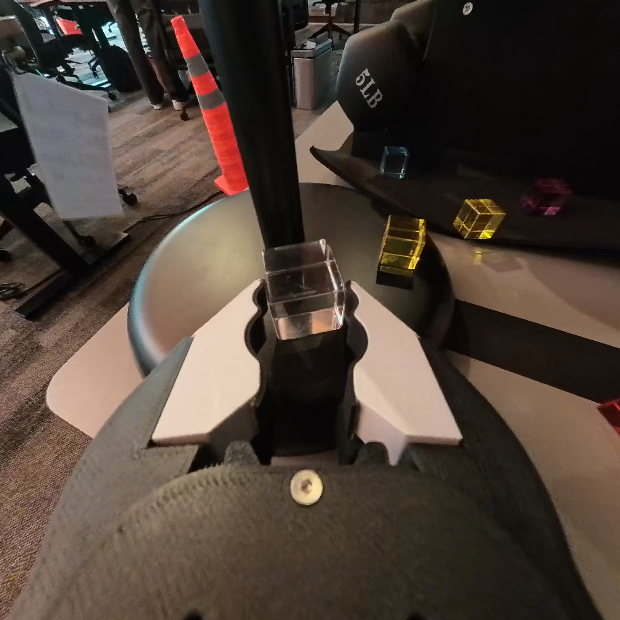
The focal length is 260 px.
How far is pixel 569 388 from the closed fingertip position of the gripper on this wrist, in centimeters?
17.7

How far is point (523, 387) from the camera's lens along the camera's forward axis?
0.546 ft

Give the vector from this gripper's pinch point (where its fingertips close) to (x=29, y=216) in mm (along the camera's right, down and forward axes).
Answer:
(-1060, -338, 830)

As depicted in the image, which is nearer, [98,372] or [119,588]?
[119,588]

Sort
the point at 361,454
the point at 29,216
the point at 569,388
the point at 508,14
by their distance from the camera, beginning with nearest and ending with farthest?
the point at 361,454 < the point at 569,388 < the point at 508,14 < the point at 29,216

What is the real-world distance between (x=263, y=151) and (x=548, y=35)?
266 mm

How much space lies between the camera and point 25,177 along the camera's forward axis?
1.270 m

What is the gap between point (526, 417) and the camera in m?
0.156

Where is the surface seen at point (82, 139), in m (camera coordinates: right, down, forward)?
(-0.877, -0.657, 1.005)

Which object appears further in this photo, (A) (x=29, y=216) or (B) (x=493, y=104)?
(A) (x=29, y=216)

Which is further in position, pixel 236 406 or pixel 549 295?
pixel 549 295

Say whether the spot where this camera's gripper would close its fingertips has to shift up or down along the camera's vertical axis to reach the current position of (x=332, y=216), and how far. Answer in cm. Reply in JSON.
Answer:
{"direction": "up", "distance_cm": 6.5}

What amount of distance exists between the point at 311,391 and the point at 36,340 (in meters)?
1.397

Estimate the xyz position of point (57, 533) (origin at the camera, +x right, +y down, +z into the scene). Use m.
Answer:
(-0.047, 0.041, 0.048)

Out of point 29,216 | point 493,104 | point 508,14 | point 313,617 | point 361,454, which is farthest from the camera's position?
point 29,216

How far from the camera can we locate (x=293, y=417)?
0.444 feet

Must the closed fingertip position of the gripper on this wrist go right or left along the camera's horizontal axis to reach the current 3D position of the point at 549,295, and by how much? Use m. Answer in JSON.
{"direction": "right", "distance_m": 0.190}

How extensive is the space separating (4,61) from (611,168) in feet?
4.709

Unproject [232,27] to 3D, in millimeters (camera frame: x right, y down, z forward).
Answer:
(-26, -97, 89)

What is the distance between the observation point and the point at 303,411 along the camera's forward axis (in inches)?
5.32

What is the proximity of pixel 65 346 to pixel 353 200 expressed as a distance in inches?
50.10

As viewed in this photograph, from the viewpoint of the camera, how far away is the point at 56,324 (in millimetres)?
1068

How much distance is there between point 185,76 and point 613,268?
3.397 metres

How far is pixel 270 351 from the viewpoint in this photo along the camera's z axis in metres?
0.151

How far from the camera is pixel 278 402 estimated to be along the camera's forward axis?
5.36 inches

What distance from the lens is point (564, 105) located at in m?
0.230
